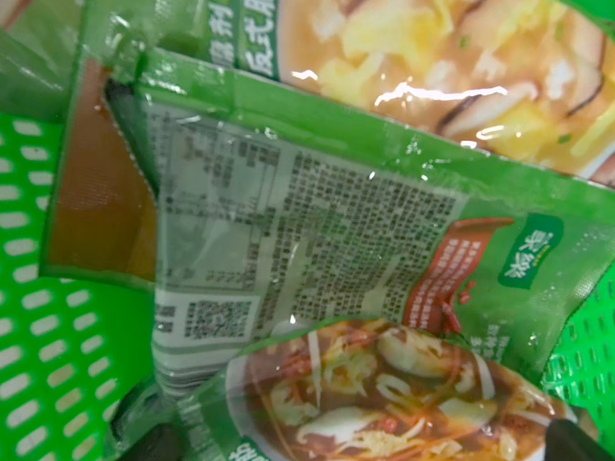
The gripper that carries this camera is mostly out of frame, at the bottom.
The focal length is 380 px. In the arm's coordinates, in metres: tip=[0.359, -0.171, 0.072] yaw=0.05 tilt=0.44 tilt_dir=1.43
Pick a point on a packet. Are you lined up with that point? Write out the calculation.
Packet: pixel (364, 459)
Where the gripper would land: (362, 436)
Error right in the image ~ 0.001 m
Error up in the image ~ -0.006 m
Image right, in the arm's axes = (cos(yaw), sin(yaw)) = (cos(0.05), sin(0.05)) = (0.999, 0.050)
Image up, in the arm's axes = (-sin(yaw), cos(yaw)) = (-0.050, 0.999)
Move = error right * image right + error up * image up = 0.001 * (0.999, 0.050) + (-0.006) * (-0.050, 0.999) = (0.001, -0.006) m
Goal = tip + move = (0.359, -0.171) + (0.001, -0.006) = (0.360, -0.177) m
Length of the move = sqrt(0.001**2 + (-0.006)**2) = 0.006 m
Lined up (within 0.02 m)? 0.006 < 0.02, so yes
